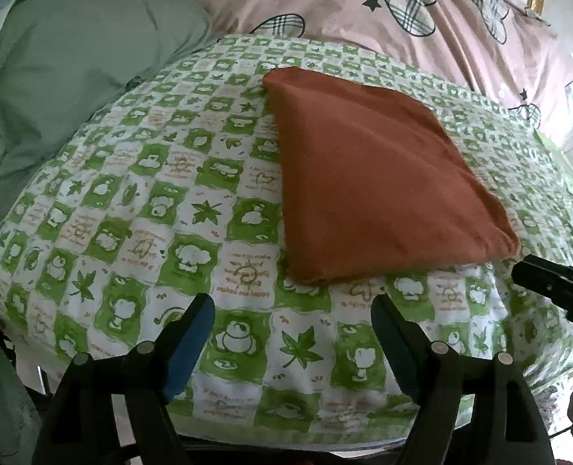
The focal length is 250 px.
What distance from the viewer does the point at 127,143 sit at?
0.243 m

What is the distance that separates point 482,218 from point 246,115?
0.301 meters

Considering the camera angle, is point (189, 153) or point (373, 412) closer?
point (373, 412)

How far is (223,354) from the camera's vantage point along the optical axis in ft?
0.437

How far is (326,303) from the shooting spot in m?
0.157

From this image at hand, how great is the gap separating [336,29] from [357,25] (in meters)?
0.053

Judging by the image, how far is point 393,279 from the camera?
0.569 feet

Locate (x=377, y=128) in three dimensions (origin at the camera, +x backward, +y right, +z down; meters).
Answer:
(-0.244, 0.098, -0.113)

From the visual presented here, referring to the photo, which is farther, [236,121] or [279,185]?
[236,121]

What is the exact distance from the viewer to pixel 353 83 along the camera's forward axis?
1.074ft

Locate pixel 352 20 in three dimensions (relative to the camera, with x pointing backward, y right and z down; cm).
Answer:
(-41.9, 15.3, -50.3)

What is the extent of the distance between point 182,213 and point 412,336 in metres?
0.180

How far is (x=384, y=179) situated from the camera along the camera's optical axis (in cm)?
18.9

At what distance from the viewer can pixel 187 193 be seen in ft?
0.674

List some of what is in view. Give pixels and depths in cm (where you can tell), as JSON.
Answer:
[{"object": "green-and-white checked cover", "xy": [143, 217], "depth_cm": 18.5}, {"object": "grey-green pillow", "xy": [66, 64]}]

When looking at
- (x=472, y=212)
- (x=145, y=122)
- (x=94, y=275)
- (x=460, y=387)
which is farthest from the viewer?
(x=145, y=122)

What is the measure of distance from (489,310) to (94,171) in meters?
0.428

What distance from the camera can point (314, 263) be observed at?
153 millimetres
